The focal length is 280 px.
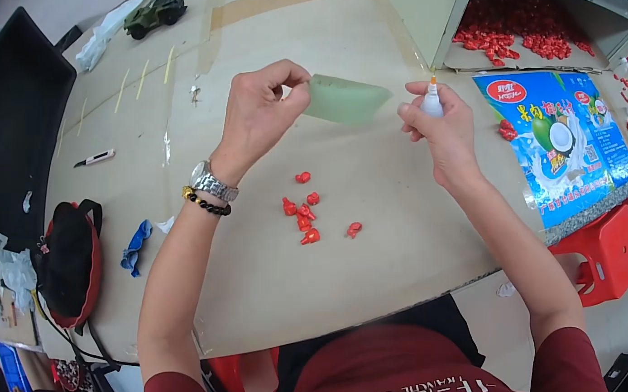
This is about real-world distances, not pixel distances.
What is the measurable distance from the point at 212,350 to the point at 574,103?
2.640 ft

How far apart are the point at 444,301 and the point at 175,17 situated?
0.877 meters

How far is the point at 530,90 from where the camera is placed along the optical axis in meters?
0.385

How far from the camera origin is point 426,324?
43.4cm

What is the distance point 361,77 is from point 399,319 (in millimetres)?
430

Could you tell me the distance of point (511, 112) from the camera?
14.79 inches

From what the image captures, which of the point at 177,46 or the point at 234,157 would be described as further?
the point at 177,46

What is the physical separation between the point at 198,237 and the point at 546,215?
0.476 metres

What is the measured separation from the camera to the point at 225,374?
0.552 m

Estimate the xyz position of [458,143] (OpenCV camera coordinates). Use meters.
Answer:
(0.153, -0.058, 0.266)

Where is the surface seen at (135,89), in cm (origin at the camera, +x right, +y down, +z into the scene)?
(-39.9, -22.5, 48.2)

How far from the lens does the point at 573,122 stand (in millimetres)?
353

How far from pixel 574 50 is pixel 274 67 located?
2.318 ft

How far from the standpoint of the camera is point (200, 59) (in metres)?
0.475

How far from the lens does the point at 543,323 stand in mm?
223

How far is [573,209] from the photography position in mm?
317

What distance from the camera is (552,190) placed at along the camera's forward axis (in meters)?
0.330

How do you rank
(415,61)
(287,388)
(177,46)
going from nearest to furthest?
(287,388), (415,61), (177,46)

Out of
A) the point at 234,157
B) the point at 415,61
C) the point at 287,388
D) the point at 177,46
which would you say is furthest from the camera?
the point at 177,46

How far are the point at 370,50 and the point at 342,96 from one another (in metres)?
0.214

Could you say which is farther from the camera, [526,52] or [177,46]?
[177,46]

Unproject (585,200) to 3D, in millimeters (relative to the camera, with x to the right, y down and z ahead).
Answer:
(470, 5, 313)
